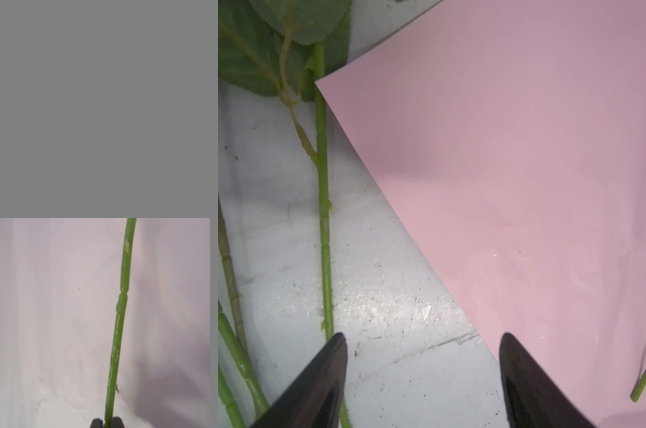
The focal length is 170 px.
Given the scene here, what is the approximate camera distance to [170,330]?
9.4cm

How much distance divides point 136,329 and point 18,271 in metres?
0.146

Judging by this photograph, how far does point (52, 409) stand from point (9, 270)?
0.149 metres

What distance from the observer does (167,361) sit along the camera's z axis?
0.095 metres

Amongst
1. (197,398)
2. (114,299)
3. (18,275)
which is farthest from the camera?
(18,275)

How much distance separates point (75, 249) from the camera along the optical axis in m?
0.135

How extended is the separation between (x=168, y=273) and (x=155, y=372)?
2.05 inches

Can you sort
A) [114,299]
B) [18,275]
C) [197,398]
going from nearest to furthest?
[197,398]
[114,299]
[18,275]

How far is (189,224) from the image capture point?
8.8 cm

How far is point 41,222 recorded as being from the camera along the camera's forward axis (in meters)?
0.160

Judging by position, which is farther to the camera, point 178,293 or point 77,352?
point 77,352

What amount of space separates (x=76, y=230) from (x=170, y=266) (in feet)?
0.262

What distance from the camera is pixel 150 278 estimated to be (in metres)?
0.100

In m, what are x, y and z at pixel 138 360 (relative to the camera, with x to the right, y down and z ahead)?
(0.021, 0.022, 0.106)

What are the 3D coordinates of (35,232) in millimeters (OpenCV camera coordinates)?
(-66, -80, 166)

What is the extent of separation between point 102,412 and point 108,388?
0.069 ft

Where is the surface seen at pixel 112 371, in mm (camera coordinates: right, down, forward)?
(5, 30, 113)

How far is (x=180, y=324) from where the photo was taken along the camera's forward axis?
0.091m

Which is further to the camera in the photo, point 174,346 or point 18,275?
point 18,275

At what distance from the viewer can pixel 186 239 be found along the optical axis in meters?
0.089

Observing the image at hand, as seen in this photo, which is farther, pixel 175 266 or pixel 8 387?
pixel 8 387

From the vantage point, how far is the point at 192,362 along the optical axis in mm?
88

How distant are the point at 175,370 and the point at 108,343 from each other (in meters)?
0.045
